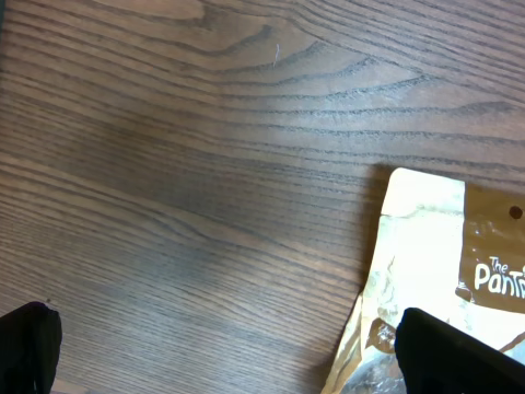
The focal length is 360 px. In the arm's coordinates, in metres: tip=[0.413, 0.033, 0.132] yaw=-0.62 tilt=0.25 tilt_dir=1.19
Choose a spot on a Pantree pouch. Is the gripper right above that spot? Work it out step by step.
Pantree pouch: pixel (469, 263)
Spot straight below the gripper: (236, 204)
Error right in the image ≈ 0.131 m
Error up in the image ≈ -0.021 m
Image right, in the arm's axes = (cos(yaw), sin(yaw)) = (cos(-0.62), sin(-0.62)) = (0.814, -0.581)
Image up, in the arm's axes = (-sin(yaw), cos(yaw)) = (0.581, 0.814)
Move = error right * image right + error up * image up = 0.131 * (0.814, -0.581) + (-0.021) * (0.581, 0.814) = (0.094, -0.093) m
Goal = tip + move = (0.413, 0.033) + (0.094, -0.093) = (0.507, -0.060) m
Distance to move = sqrt(0.094^2 + (-0.093)^2) = 0.132 m
Lined up (within 0.02 m)? 0.132 >= 0.02, so no
